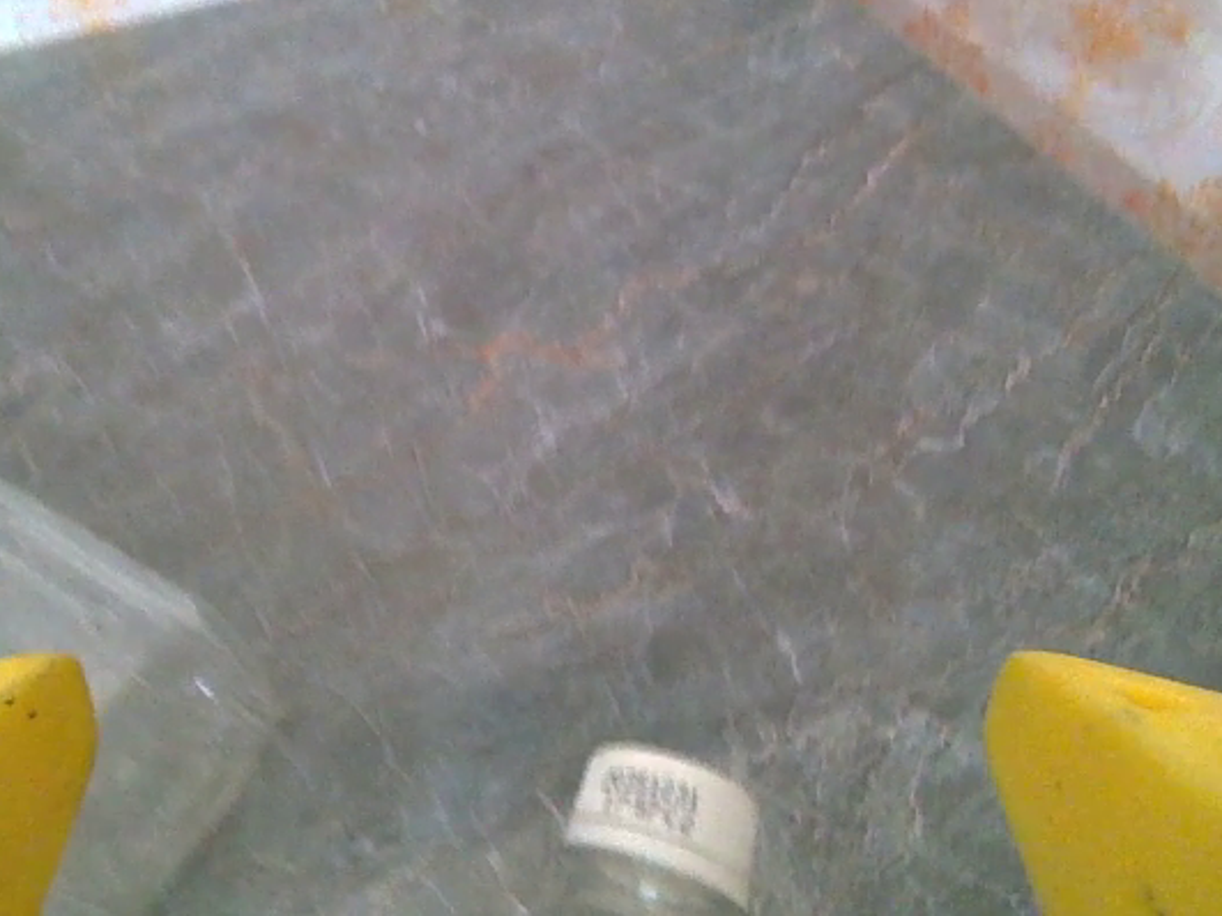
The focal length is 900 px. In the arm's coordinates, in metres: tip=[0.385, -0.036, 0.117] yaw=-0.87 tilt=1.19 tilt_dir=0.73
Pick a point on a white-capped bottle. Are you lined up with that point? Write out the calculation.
White-capped bottle: pixel (661, 820)
Going straight down, the gripper lands at: (572, 849)
Gap right in the picture ≈ 0.014 m
Gap up in the picture ≈ 0.003 m
Picture right, in the arm's axes = (cos(yaw), sin(yaw)) = (cos(-0.87), sin(-0.87)) = (0.645, -0.764)
Picture up, in the arm's axes = (-sin(yaw), cos(yaw)) = (0.764, 0.645)
Move = gap right · picture right + gap up · picture up = 0.014 · (0.645, -0.764) + 0.003 · (0.764, 0.645) = (0.011, -0.009) m
Goal = tip + move = (0.385, -0.036) + (0.011, -0.009) = (0.396, -0.045) m
Length of the move = √(0.011² + (-0.009)²) = 0.014 m
Lined up (within 0.02 m)? 0.014 < 0.02, so yes
